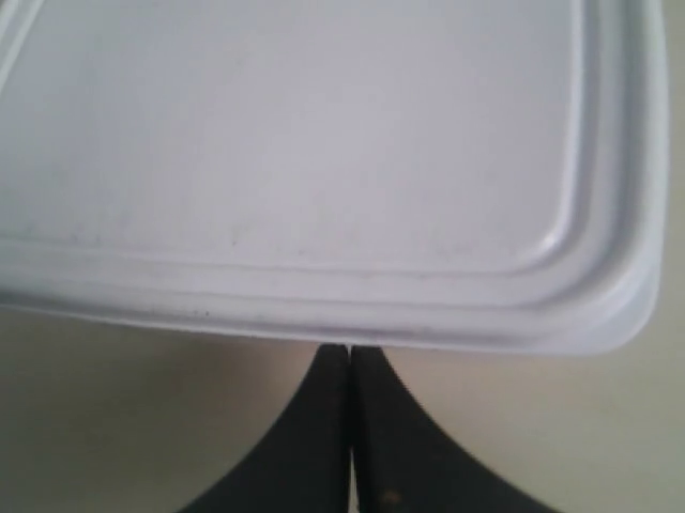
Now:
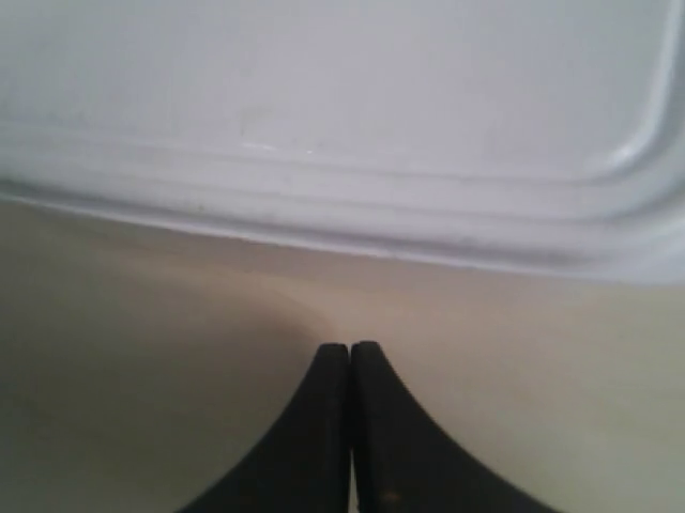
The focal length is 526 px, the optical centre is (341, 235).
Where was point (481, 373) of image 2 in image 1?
[492, 370]
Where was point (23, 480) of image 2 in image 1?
[85, 496]
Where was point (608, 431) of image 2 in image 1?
[609, 413]
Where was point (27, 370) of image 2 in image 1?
[84, 396]
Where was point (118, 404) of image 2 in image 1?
[168, 420]
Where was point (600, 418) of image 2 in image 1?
[602, 402]
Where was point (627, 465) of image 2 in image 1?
[629, 442]
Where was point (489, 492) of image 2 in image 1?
on the gripper
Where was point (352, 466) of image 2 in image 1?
on the gripper
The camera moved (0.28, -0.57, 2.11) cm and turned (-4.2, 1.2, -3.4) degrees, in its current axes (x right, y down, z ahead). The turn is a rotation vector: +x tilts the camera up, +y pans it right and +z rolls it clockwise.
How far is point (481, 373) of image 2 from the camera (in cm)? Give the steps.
Same point in image 1: (492, 370)
Lens distortion: small
Corrected for the turn = (492, 370) rotated by (4.2, -1.2, 3.4) degrees = (471, 337)
Parallax in y = 337 - 373 = -36 px
Pixels from centre = 337 - 235 = 102 px
Depth = (focal length × move down - pixels from centre × move ahead) / parallax = (526 × (-0.57) - 102 × 2.11) / (-36) = (-299.82 - 215.22) / (-36) = -515.04 / (-36) = 14.3 cm
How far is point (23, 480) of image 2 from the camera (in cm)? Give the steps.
Same point in image 1: (85, 496)
Lens distortion: small
Corrected for the turn = (85, 496) rotated by (4.2, -1.2, 3.4) degrees = (66, 437)
Parallax in x = 66 - 23 = 43 px
Pixels from centre = 66 - 341 = -275 px
Depth = (focal length × move right - pixels from centre × move ahead) / parallax = (526 × 0.28 - (-275) × 2.11) / 43 = (147.28 - (-580.25)) / 43 = 727.53 / 43 = 16.9 cm
